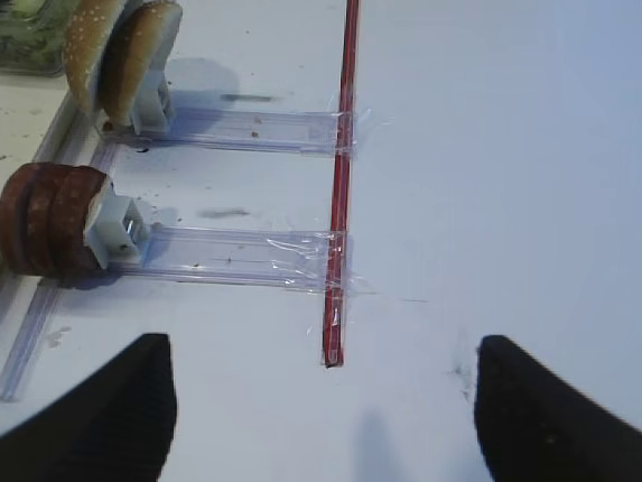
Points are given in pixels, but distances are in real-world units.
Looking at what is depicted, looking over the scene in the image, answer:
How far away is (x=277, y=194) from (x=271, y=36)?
0.563 feet

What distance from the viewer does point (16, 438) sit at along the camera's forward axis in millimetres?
79

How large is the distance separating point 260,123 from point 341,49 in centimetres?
10.6

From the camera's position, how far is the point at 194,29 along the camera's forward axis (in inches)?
18.26

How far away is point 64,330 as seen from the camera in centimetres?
30.9

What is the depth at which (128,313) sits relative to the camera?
1.032 ft

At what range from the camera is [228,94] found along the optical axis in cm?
41.9

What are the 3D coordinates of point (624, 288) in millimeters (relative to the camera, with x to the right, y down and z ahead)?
(179, 28, 324)

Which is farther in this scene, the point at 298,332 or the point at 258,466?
the point at 298,332

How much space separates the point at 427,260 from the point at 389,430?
0.105m

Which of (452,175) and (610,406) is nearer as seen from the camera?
(610,406)

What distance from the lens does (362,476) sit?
0.266m

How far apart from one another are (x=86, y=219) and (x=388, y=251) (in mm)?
172

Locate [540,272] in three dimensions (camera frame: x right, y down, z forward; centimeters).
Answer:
(13.2, 1.9, 33.0)

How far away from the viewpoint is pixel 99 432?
3.38 inches

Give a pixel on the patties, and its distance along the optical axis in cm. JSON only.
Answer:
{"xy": [47, 220], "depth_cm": 28.1}

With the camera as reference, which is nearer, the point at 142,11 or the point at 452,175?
the point at 142,11

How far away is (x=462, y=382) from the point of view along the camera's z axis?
29.2cm
